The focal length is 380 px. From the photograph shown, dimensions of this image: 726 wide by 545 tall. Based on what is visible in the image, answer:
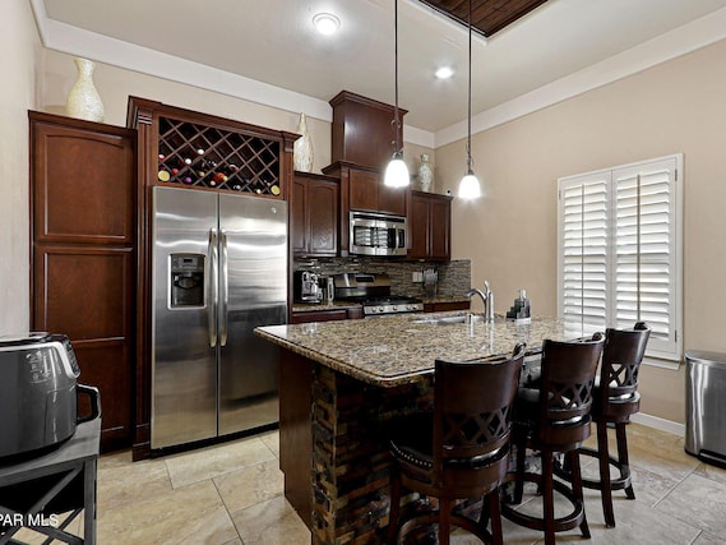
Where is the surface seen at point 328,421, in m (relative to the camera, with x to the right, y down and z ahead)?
(-0.14, 0.63, 1.62)

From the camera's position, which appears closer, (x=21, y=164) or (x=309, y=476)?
(x=309, y=476)

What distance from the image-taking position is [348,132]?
4.20 metres

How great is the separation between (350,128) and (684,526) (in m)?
4.10

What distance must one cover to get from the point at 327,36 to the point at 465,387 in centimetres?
301

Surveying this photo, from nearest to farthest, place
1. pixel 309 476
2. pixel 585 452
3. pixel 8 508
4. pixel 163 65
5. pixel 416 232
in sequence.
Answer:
1. pixel 8 508
2. pixel 309 476
3. pixel 585 452
4. pixel 163 65
5. pixel 416 232

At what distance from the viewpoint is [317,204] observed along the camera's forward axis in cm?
394

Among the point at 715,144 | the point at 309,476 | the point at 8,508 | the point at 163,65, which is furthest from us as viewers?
the point at 163,65

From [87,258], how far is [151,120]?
105 cm

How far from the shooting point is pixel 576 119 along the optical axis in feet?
11.8

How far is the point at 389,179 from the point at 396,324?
959 millimetres

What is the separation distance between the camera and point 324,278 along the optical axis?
427 centimetres

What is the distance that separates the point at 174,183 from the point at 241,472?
207 cm

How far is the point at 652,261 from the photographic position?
301 centimetres

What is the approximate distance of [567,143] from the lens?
3668 millimetres

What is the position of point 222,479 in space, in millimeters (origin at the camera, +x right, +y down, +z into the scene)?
(-870, 1289, 2406)

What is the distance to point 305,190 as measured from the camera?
387 cm

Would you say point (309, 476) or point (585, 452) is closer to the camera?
point (309, 476)

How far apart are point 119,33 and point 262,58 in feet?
3.58

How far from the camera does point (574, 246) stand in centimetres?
355

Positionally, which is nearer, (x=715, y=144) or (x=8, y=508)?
(x=8, y=508)

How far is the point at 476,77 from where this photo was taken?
144 inches

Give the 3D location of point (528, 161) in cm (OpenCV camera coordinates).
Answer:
(179, -119, 401)
